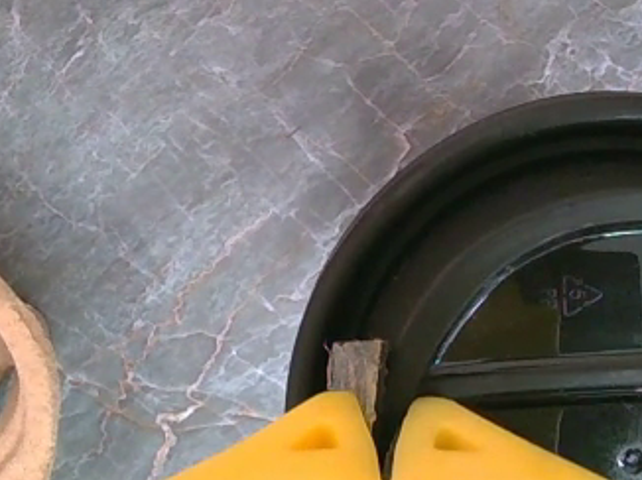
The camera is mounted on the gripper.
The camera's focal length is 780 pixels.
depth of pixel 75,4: 0.21m
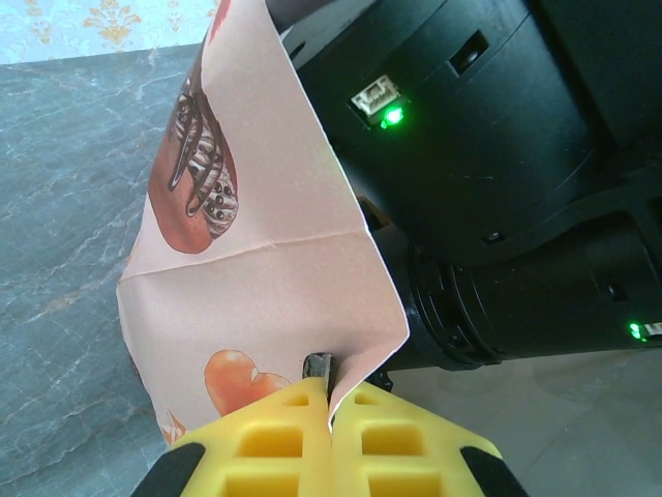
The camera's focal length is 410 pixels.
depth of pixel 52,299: 0.30m
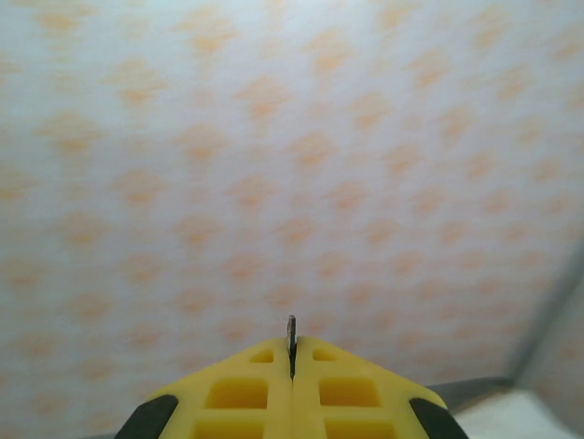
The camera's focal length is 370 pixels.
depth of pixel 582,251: 0.75m
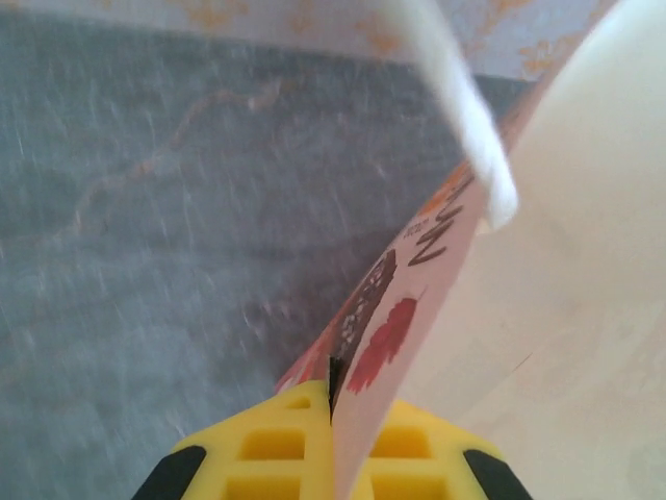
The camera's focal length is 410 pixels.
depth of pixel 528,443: 0.24m
